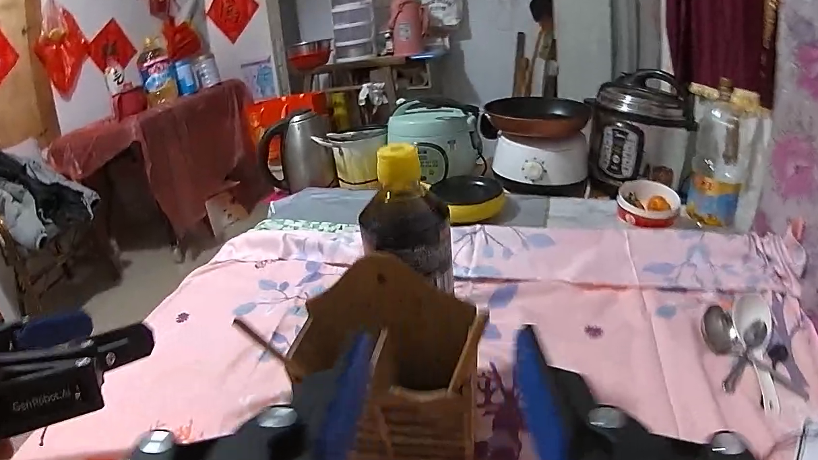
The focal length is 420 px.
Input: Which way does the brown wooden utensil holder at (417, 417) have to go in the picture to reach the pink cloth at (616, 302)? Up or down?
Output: Up
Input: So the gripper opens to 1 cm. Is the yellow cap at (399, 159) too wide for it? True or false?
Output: True
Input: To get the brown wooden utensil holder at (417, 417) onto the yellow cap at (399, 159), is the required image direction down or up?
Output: Up
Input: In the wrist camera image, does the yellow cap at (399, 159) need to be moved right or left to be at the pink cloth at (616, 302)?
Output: Right
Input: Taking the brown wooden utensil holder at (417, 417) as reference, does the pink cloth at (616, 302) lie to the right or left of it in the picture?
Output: Right
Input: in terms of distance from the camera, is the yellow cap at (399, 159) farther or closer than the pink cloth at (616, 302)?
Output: Closer
